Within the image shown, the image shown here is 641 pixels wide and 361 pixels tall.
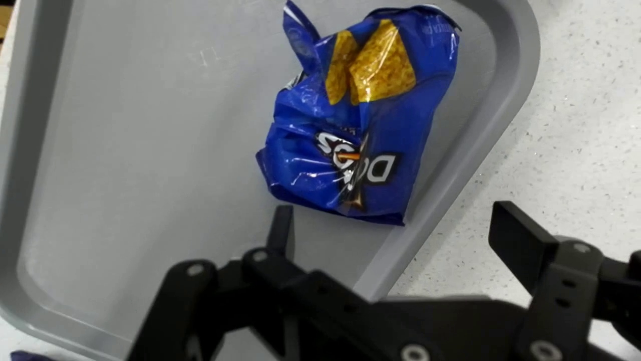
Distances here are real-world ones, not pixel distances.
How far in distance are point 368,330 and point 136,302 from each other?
0.316m

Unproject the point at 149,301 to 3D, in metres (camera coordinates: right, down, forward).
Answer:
(-0.155, 0.111, 0.325)

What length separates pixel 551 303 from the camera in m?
0.081

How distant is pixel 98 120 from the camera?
0.264 meters

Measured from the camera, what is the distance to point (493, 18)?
224mm

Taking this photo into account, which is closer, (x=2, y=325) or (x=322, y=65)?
(x=322, y=65)

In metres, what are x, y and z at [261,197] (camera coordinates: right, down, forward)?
(-0.048, 0.016, 0.281)

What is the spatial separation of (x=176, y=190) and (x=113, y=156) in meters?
0.051

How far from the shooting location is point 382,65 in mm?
185

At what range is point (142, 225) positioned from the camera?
11.63 inches

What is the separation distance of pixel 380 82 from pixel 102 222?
0.822 ft

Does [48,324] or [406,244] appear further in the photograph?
[48,324]

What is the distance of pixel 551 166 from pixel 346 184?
0.160 m

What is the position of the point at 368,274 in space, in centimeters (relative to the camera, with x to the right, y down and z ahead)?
(3.6, 8.0, 30.1)

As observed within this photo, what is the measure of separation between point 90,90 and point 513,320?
28.4 centimetres

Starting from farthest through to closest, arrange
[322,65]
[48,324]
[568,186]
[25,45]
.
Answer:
1. [48,324]
2. [568,186]
3. [25,45]
4. [322,65]

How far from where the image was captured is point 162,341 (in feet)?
0.257

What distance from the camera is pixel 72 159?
27.6 centimetres

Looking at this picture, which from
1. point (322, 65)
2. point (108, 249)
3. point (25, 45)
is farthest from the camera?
point (108, 249)

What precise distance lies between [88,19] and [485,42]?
0.844ft

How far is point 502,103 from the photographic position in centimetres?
23.6

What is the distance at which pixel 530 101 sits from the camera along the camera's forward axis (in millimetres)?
249

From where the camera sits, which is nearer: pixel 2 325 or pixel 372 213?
pixel 372 213
